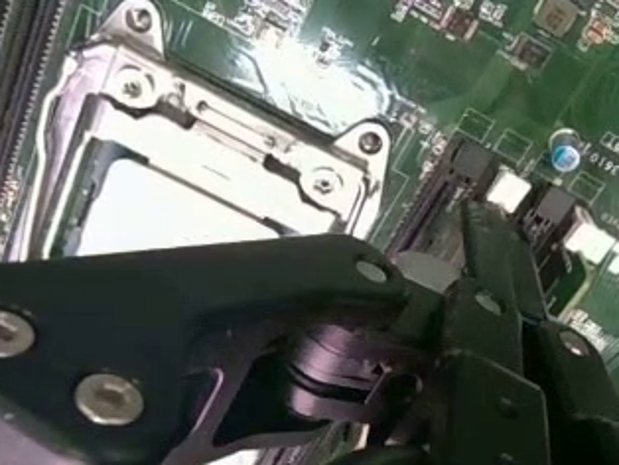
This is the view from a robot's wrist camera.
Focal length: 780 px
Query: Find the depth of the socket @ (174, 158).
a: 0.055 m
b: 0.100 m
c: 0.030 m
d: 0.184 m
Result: d
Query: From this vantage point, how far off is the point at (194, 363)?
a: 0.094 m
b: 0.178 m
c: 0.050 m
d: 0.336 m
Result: a
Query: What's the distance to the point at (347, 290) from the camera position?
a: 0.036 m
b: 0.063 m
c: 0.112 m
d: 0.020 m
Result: c
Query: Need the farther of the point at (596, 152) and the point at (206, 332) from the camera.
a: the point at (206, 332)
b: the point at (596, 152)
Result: b
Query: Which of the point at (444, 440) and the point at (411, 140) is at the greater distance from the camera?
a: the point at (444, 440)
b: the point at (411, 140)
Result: b
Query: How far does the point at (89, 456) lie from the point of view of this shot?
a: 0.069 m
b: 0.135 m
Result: a
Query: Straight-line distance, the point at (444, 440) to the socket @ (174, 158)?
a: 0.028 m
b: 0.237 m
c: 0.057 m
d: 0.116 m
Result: d
